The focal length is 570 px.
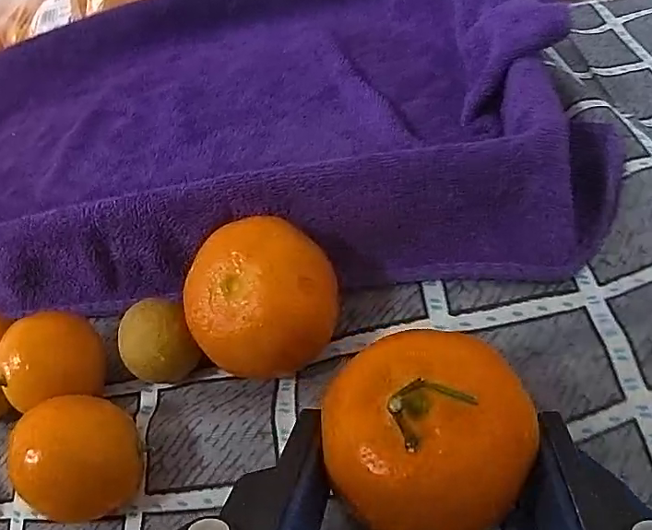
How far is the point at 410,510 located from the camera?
3.56 inches

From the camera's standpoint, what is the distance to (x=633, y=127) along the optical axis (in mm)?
169

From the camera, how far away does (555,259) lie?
141mm

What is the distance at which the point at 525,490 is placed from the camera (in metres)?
0.11

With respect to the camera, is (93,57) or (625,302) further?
(93,57)

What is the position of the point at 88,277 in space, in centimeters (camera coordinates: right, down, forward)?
(-7.3, 0.3, 16.3)

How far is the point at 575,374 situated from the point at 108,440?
11.2cm

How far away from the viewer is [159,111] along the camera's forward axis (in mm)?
257

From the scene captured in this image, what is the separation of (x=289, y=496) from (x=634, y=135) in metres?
0.16

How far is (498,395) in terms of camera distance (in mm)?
97

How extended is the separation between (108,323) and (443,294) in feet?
0.34

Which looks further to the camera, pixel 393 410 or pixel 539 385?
pixel 539 385

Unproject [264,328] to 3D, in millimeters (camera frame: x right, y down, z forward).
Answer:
(-14, 14, 130)

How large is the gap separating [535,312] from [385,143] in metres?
0.09

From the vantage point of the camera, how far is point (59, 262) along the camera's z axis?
16.1 centimetres

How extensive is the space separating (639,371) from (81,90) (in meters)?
0.32

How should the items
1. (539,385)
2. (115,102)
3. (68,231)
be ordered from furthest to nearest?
(115,102) > (68,231) > (539,385)

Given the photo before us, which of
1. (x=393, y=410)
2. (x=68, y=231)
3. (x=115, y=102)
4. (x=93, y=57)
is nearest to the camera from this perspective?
(x=393, y=410)

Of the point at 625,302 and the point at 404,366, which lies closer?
the point at 404,366

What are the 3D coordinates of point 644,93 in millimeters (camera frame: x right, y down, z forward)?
(126, -72, 197)

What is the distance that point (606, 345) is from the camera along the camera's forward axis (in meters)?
0.13

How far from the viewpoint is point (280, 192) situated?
0.476 ft

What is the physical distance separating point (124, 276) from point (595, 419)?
0.436 feet
